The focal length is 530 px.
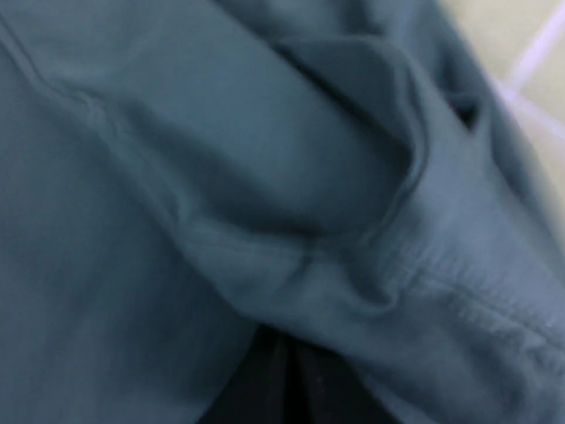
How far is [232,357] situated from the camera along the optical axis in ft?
0.44

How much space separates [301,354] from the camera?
0.321 ft

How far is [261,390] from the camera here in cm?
8.4

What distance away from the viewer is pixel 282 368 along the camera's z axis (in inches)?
3.70

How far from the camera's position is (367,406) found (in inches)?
3.15

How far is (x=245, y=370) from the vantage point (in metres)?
0.09
